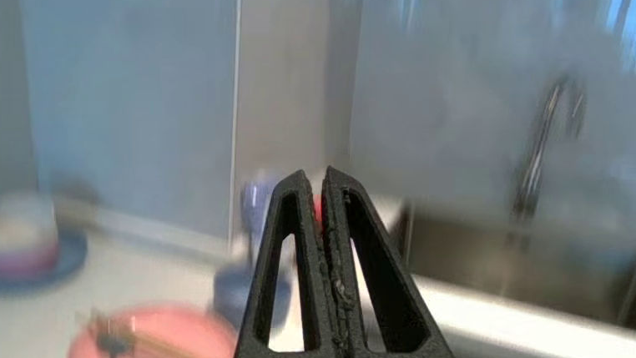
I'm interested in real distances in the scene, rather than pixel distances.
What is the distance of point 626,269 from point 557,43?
474 millimetres

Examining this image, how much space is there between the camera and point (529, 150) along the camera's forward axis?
4.128 ft

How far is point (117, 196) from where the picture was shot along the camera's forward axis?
928 millimetres

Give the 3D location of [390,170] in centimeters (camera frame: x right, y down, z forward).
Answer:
(17.6, -2.1, 140.5)

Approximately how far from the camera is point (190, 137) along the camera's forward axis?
82.7 centimetres

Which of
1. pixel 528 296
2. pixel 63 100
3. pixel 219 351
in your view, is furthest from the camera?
pixel 528 296

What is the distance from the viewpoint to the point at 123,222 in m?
0.926

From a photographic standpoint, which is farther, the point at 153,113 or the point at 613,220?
the point at 613,220

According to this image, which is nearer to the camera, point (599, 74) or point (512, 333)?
point (512, 333)

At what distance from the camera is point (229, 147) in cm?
80.5

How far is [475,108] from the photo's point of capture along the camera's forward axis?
1281 mm

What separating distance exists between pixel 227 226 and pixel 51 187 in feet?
1.263

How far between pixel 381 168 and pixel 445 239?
257mm

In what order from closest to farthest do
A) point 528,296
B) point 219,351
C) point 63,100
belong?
point 219,351
point 63,100
point 528,296

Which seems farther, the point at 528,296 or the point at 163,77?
the point at 528,296

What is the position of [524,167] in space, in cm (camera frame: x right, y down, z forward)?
(45.9, -2.5, 127.3)

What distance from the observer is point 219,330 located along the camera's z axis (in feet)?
2.238

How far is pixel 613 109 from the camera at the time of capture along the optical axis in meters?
1.178

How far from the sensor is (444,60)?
1272mm

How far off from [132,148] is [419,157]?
736 millimetres

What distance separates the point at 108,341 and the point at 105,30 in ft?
1.533

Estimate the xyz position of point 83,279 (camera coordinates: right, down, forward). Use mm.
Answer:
(-365, 154, 802)

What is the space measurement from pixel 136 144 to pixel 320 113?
16.29 inches
